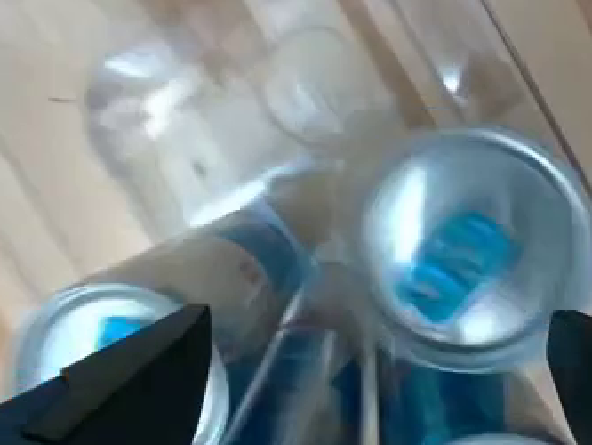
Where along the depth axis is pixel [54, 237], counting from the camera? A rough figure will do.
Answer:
about 28 centimeters
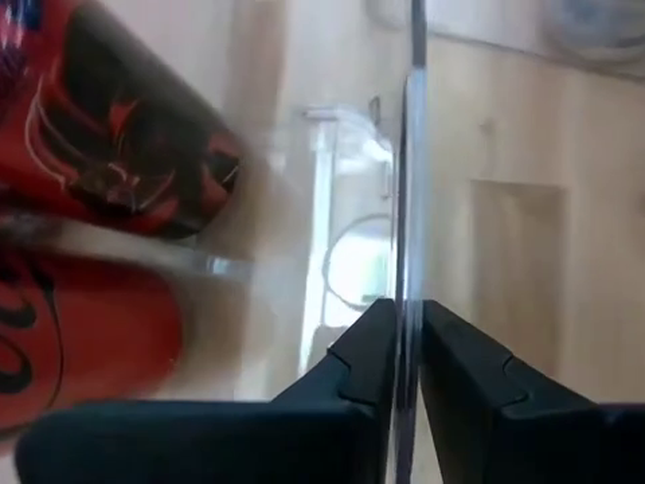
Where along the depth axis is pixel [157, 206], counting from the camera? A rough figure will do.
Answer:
about 16 centimeters
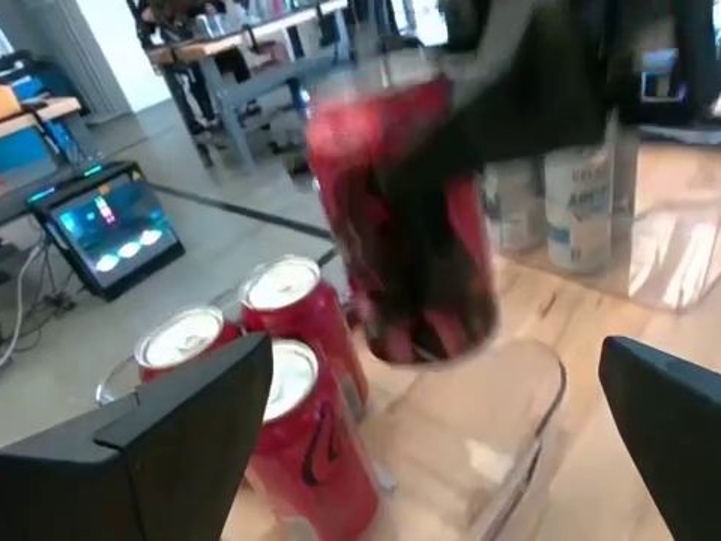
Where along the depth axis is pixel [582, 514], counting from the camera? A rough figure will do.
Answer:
about 27 centimeters
